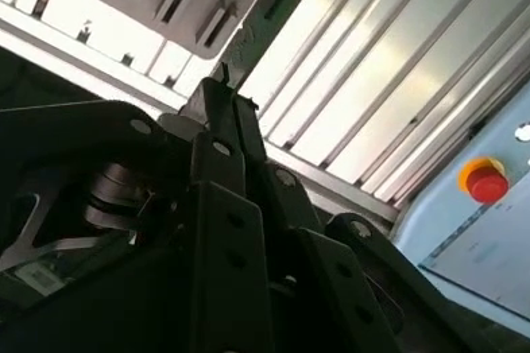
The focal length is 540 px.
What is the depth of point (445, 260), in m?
0.497
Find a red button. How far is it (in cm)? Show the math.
Pixel: (487, 185)
Edge pixels: (473, 171), (500, 199)
Size in the image = √((500 - 473)² + (199 - 171)²) = 39 px
Actual size ≈ 3.1 cm
Depth = focal length × actual size / size in the image = 540 × 3.1 / 39 = 42.9 cm
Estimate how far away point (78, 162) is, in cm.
9.9
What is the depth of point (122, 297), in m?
0.076
